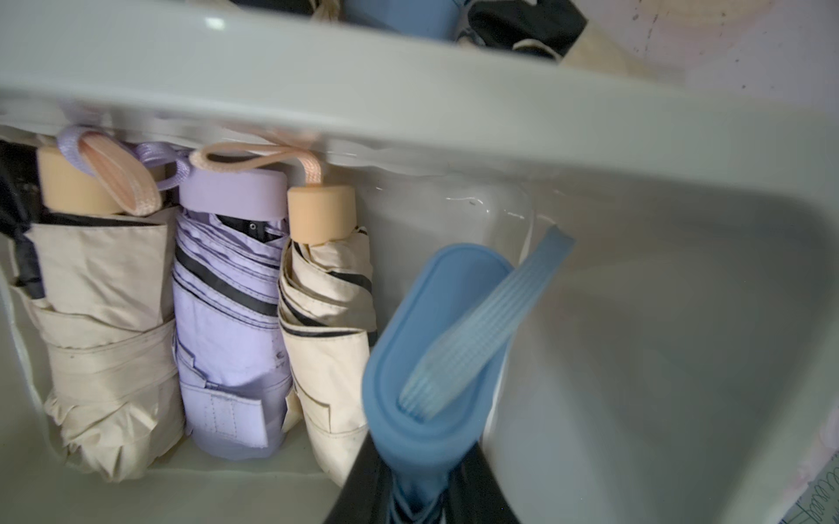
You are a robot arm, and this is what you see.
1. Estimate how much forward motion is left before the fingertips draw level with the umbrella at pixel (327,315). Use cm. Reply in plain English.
Along the gripper's pointing direction, the umbrella at pixel (327,315) lies ahead of the fingertips by 4.6 centimetres.
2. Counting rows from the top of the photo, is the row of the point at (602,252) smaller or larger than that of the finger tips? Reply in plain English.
The row number is smaller for the point at (602,252).
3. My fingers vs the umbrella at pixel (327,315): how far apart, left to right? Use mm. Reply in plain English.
Relative to the jaws, the side-to-side position of the umbrella at pixel (327,315) is 41 millimetres left.
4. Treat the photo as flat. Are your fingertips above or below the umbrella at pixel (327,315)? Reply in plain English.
The fingertips appear below the umbrella at pixel (327,315) in the photo.
